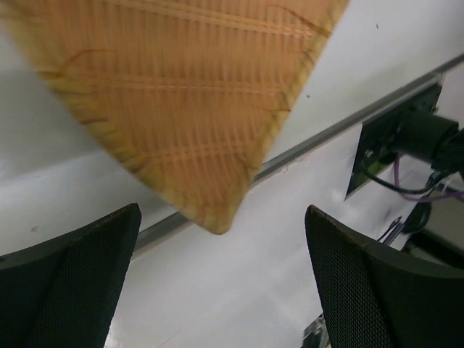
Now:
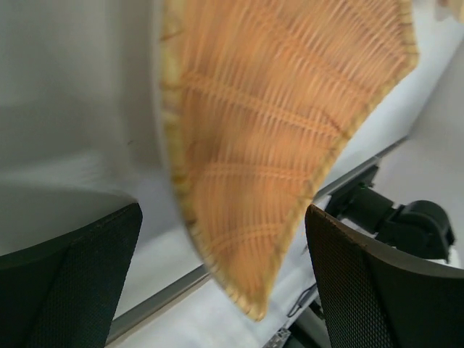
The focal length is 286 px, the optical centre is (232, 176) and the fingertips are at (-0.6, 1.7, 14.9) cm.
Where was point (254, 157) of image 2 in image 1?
[200, 71]
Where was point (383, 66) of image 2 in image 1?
out of view
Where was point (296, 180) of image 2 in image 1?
[267, 93]
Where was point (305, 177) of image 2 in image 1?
[278, 89]
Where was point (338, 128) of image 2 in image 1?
[311, 25]
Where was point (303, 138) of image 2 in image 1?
[266, 44]
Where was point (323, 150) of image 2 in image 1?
[296, 54]
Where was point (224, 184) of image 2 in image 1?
[160, 100]
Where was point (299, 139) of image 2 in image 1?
[261, 46]
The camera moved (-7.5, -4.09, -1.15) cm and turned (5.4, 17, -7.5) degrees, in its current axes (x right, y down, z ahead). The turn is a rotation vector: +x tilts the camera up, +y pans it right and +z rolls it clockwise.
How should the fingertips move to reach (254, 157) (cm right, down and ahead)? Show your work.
Same point in image 1: (200, 71)
Lens distortion: small
With the camera's turn undone = (200, 71) rotated by (-5.4, -17, 7.5) degrees = (125, 85)
Parallax in x = 125 − 254 = -129 px
Pixels from centre = 125 − 232 = -107 px
Depth = (focal length × move right − pixels from centre × move ahead) / parallax = (286 × (-7.5) − (-107) × (-1.15)) / (-129) = (-2145 − 123.05) / (-129) = -2268.05 / (-129) = 17.6 cm
Right of the camera = (x − centre x) × depth / focal length = (254 − 232) × 17.6 / 286 = 1.4 cm
Down from the camera = (y − centre y) × depth / focal length = (157 − 176) × 17.6 / 286 = -1.2 cm
Offset = (right, down, depth) − fingertips = (1.4, -1.2, 17.6) − (-0.6, 1.7, 14.9) = (2.0, -2.9, 2.7) cm
Between the fingers? no
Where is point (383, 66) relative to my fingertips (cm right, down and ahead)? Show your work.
Same point in image 1: out of view, so can't triangulate
Depth ≈ 21.0 cm
Right of the camera ≈ 11.2 cm
Down from the camera ≈ -8.2 cm
Offset = (right, down, depth) − fingertips = (11.2, -8.2, 21.0) − (-0.6, 1.7, 14.9) = (11.8, -9.9, 6.1) cm
Between the fingers? no
